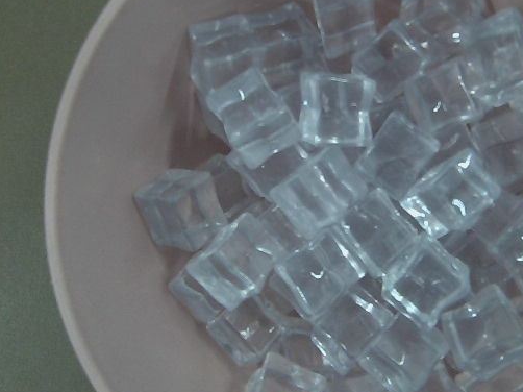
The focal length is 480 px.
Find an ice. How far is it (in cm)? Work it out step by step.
Location: (179, 206)
Endpoints: (165, 172), (200, 247)
Apparent size = √((200 − 165)² + (247 − 172)²) = 83 px
Actual size ≈ 3.0 cm
Depth = focal length × actual size ÷ apparent size = 480 × 3.0 ÷ 83 = 17.3 cm
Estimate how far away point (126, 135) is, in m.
0.156
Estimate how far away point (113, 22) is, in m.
0.130
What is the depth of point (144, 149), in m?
0.167
